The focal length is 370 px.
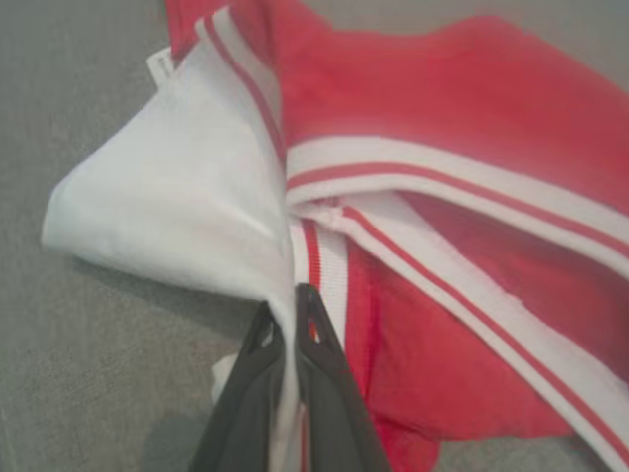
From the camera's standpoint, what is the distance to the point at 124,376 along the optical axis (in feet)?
0.409

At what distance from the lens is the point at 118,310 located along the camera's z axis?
5.29 inches

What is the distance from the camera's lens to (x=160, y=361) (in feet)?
0.412

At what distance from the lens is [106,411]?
0.120 m

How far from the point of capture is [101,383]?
0.124m

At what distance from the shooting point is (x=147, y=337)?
13.0 centimetres

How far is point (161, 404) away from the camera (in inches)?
4.70

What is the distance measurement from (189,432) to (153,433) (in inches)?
0.52

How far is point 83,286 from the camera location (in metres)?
0.138

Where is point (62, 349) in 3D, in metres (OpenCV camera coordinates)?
(-0.098, 0.044, 0.130)

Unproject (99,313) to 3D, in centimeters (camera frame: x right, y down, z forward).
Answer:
(-8.4, 3.0, 13.4)

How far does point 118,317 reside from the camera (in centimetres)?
13.3

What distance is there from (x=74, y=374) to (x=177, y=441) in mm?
50

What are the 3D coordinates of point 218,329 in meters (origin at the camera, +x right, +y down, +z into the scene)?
(-0.035, 0.034, 0.128)
